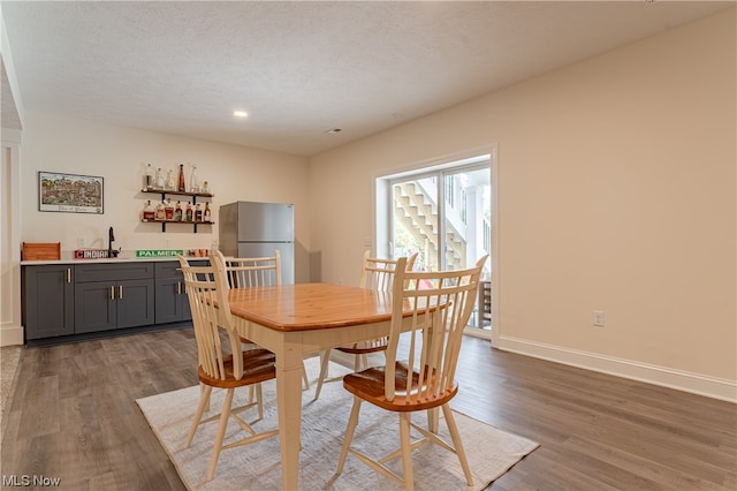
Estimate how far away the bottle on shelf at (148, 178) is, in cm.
489.5
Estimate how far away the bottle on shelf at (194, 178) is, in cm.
523.0
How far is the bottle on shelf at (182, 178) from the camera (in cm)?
511.3
